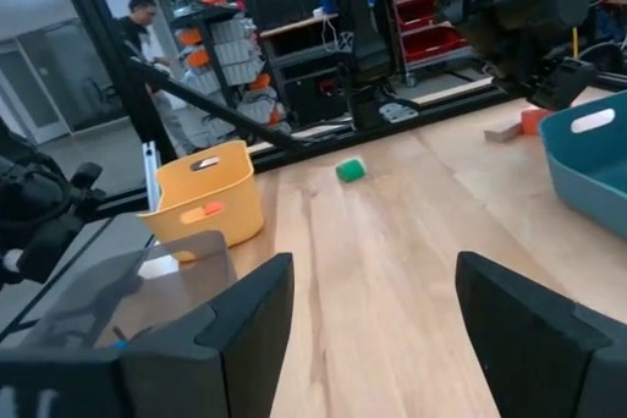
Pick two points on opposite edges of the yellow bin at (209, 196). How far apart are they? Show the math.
Real size ≈ 13.0 cm
Edge pixels: (144, 222), (256, 185)
Size in the image = √((256 − 144)² + (222 − 185)²) = 118 px
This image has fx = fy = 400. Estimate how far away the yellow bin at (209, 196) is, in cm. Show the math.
Depth = focal length × real size ÷ size in the image = 400 × 13.0 ÷ 118 = 44.1 cm
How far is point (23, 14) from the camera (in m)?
4.459
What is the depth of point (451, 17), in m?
0.432
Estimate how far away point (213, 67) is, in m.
2.463
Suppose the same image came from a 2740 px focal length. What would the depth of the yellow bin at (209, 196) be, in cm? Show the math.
Depth = focal length × real size ÷ size in the image = 2740 × 13.0 ÷ 118 = 301.9 cm
